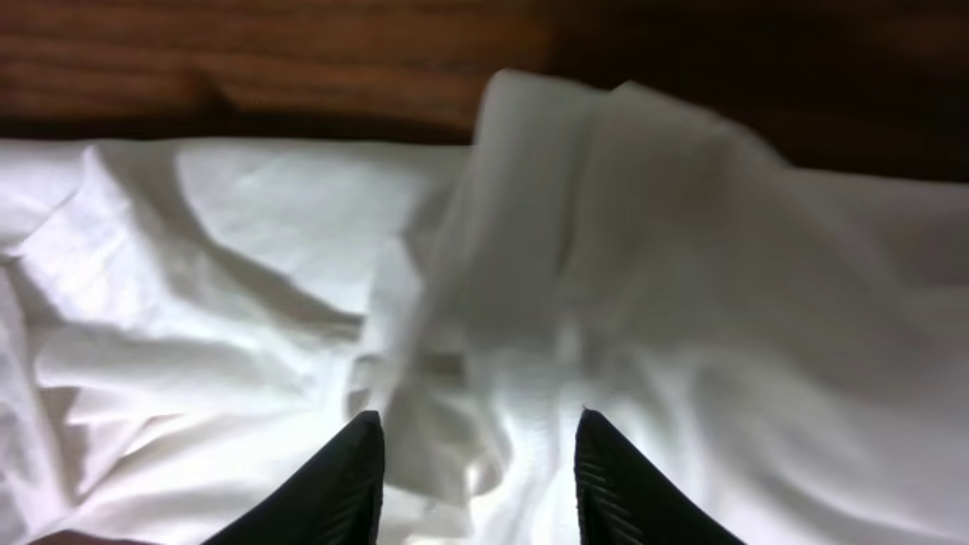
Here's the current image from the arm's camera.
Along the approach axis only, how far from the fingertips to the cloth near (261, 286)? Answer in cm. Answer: 6.5 cm
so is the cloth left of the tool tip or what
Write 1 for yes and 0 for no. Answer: 1
